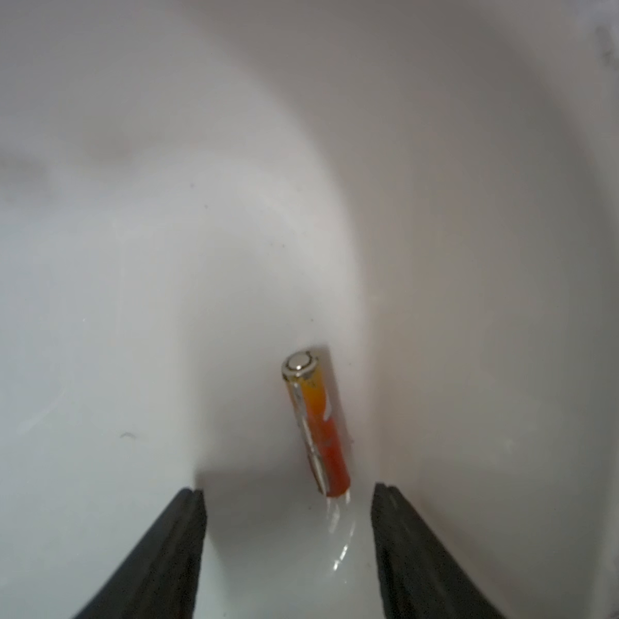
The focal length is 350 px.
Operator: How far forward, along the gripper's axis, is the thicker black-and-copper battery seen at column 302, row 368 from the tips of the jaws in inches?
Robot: 0.6 inches
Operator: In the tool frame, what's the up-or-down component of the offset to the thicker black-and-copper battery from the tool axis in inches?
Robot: Up: 1.2 inches
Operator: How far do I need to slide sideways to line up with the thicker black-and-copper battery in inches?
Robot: Right: 0.1 inches
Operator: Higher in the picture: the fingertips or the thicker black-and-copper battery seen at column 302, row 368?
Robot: The thicker black-and-copper battery seen at column 302, row 368
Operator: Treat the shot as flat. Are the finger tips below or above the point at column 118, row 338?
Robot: Below
